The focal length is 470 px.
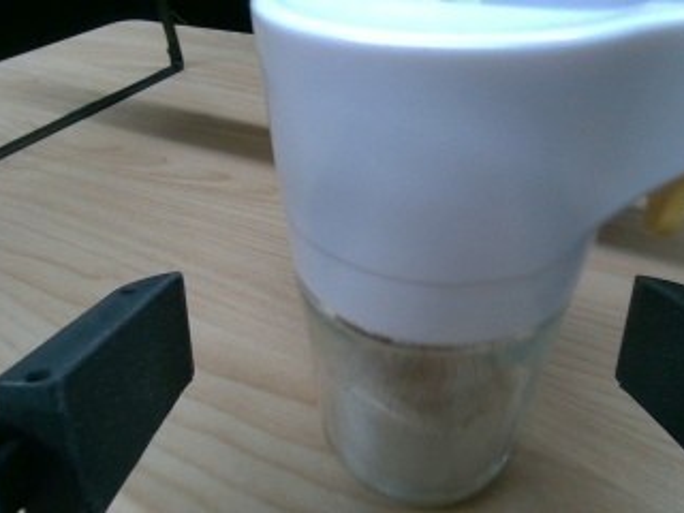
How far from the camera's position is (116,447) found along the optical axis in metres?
0.071

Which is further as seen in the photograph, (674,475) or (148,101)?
(148,101)

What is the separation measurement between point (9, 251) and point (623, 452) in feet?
0.891

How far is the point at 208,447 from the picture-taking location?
15.1 cm

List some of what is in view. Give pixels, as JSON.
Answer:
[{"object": "white lid", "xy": [507, 137]}]

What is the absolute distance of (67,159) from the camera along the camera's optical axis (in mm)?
292

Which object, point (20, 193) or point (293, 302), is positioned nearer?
point (293, 302)

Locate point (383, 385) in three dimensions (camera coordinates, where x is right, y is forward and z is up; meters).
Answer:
(0.009, 0.104, -0.029)

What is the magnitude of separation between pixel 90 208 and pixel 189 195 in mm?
51

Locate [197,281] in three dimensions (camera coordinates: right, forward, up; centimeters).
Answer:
(-6.3, 20.8, -1.1)

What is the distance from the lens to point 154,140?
0.306m

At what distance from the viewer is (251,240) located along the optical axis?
227 millimetres

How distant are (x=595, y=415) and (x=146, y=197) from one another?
234mm

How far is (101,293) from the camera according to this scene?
20.5 cm

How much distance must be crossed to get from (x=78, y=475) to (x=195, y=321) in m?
0.131

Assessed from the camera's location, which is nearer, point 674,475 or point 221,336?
point 674,475

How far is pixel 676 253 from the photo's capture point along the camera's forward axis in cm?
20.6

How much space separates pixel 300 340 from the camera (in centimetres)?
18.1
